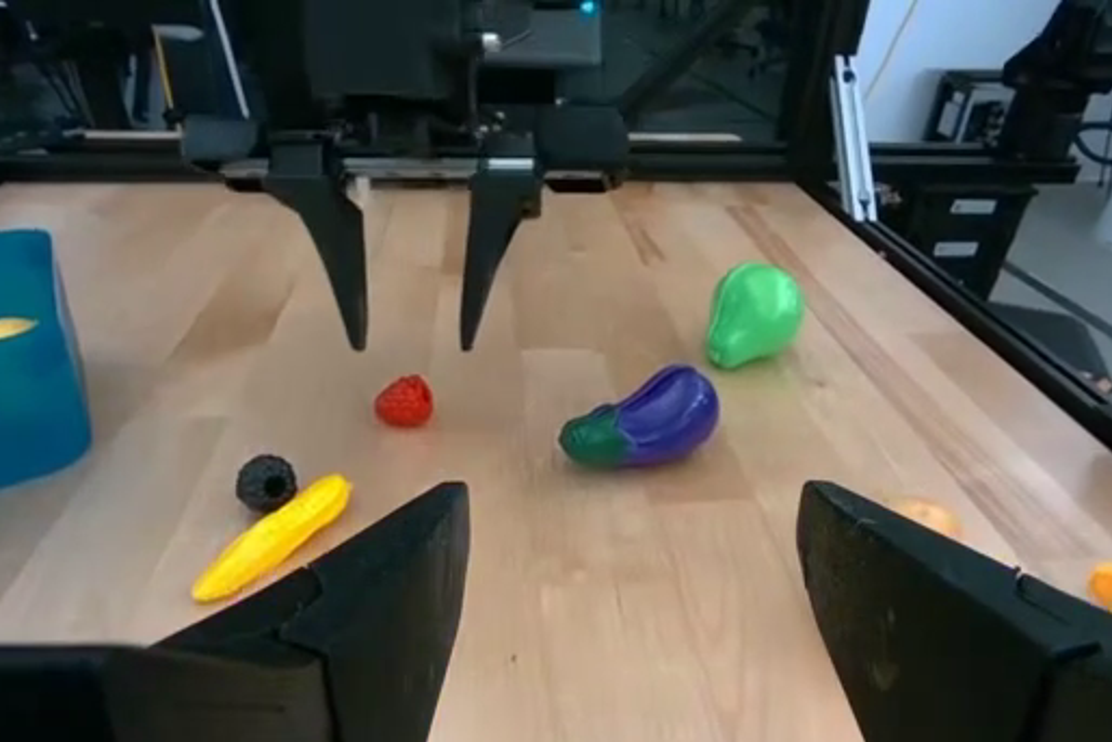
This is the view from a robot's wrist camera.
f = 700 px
**Question:** Starting at the red strawberry near <407, 399> in the picture, which direction, left or right, leads horizontally to the purple eggplant?
**Answer:** right

**Question:** Which direction, left or right, in the image should the purple eggplant be carried to place it onto the red strawberry near <407, 399>?
**Answer:** left

